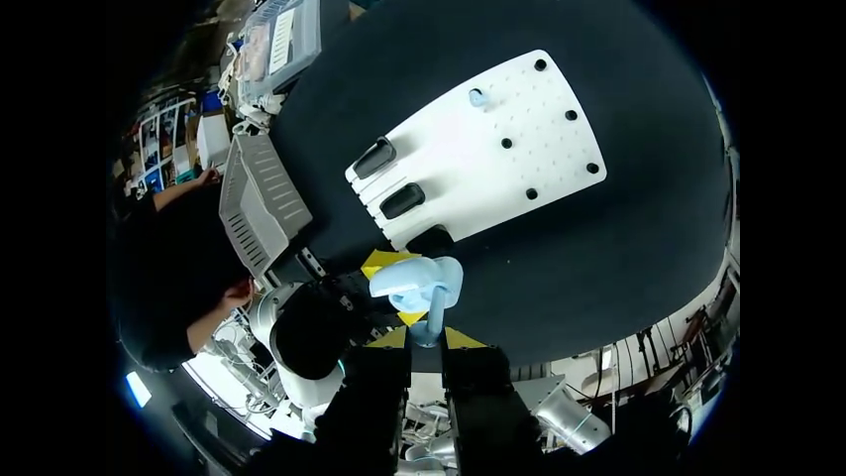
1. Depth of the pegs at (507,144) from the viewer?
17.8 cm
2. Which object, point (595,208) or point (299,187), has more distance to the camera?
point (299,187)
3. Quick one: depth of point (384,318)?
17.1 cm
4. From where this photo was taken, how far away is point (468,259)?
28.3 cm
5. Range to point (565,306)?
27.1 cm
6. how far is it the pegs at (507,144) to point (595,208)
13.4 cm
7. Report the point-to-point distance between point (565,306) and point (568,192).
18.6 cm
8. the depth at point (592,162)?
15.7 cm
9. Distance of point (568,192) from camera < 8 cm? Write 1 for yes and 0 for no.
0
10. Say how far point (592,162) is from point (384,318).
26.4 cm
